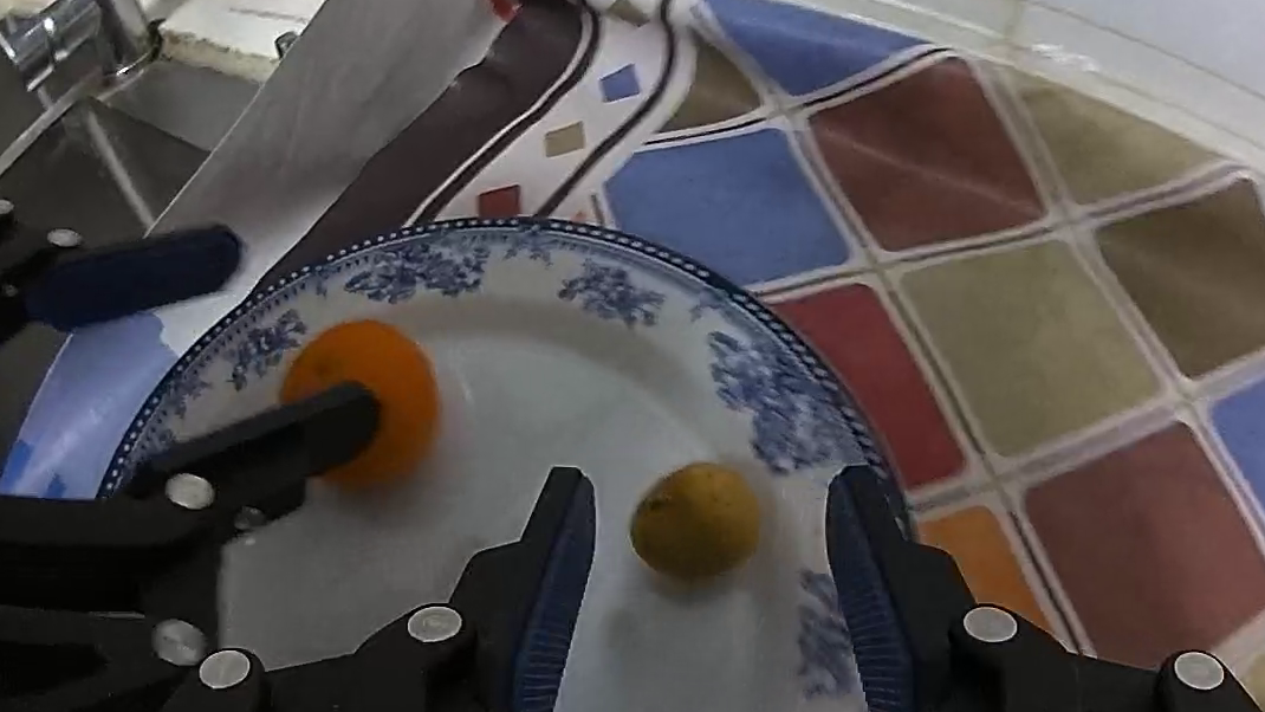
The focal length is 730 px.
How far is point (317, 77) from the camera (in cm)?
21.6
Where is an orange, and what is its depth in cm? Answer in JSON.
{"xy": [382, 388], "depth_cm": 15.5}
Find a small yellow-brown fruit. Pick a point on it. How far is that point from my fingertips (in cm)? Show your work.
Where the fingertips would meet: at (715, 490), depth: about 12.9 cm
Small yellow-brown fruit: at (698, 524), depth: about 14.9 cm
Ahead = object depth - fingertip depth = 14.9 - 12.9 = 2.0 cm
Right of the fingertips: about -0.4 cm
Down from the fingertips: about 1.3 cm
Total distance = sqrt(ahead^2 + right^2 + down^2) = sqrt(2.0^2 + (-0.4)^2 + 1.3^2) = 2.4 cm
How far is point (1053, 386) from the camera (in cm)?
19.6
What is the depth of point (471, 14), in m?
0.27
